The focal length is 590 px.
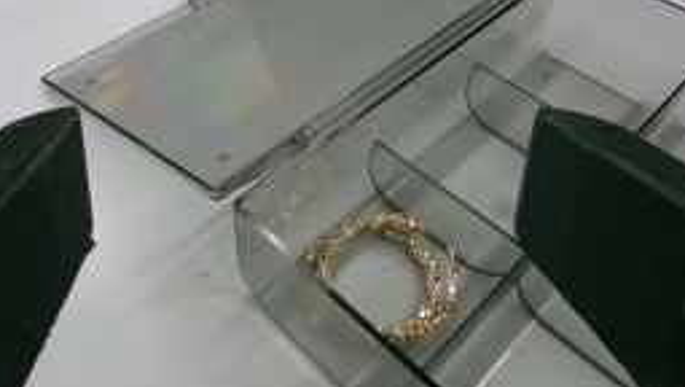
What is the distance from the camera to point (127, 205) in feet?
0.676

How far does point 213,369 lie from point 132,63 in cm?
14.5

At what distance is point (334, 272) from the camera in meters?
0.197

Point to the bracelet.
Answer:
(425, 302)

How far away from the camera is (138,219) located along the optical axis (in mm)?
203

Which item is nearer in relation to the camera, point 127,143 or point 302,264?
point 302,264

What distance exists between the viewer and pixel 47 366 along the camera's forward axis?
16.8cm

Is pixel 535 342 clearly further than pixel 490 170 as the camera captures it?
No

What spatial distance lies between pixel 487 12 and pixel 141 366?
17.3 centimetres

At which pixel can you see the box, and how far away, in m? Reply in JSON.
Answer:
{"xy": [286, 291], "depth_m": 0.164}

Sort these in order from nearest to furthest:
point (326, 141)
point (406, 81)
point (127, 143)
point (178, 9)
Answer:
point (326, 141), point (406, 81), point (127, 143), point (178, 9)

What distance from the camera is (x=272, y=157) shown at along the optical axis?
170 millimetres

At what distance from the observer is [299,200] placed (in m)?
0.188

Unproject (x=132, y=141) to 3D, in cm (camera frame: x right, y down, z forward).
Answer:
(-7.0, -1.7, 18.8)

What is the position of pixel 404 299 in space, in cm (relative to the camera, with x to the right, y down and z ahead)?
(1.9, 3.4, 19.4)

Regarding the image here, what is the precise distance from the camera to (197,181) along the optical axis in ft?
0.549

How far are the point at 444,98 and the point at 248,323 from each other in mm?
115

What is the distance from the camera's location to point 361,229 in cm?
20.8

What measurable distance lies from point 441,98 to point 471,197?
0.131 feet
